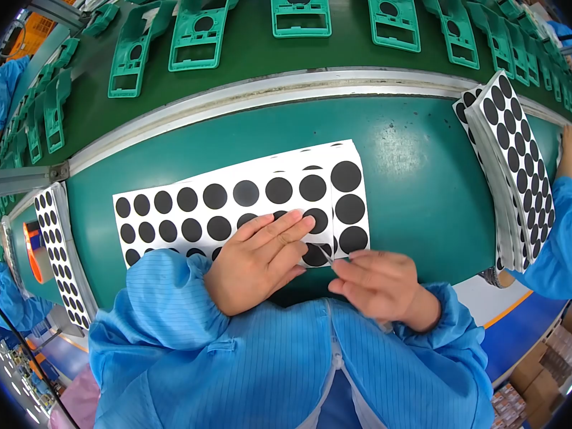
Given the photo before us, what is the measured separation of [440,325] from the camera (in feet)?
0.656

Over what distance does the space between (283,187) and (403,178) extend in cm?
15.3

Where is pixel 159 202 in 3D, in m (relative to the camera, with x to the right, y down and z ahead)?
(-0.163, -0.015, 0.249)

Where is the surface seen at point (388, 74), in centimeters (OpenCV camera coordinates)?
(13.9, -19.0, 22.9)

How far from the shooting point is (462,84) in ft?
0.735

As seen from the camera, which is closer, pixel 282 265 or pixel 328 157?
pixel 282 265

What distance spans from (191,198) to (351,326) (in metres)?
0.228

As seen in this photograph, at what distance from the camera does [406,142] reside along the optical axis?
0.241m

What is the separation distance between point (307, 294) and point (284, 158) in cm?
16.0

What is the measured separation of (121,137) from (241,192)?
0.741 feet

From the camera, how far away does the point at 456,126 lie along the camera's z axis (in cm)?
23.5

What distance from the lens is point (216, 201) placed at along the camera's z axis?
246mm

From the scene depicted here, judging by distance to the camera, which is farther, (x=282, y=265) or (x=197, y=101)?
(x=197, y=101)

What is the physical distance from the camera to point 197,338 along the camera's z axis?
18.2 cm

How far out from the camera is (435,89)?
225 millimetres

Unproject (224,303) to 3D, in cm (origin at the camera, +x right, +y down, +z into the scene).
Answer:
(-6.3, 9.1, 20.5)

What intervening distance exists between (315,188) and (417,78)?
0.228m

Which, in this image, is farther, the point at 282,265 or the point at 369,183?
the point at 369,183

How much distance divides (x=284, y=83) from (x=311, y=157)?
10.3cm

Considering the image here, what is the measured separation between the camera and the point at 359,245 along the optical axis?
0.250 metres

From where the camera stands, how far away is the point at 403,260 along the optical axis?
0.183 metres
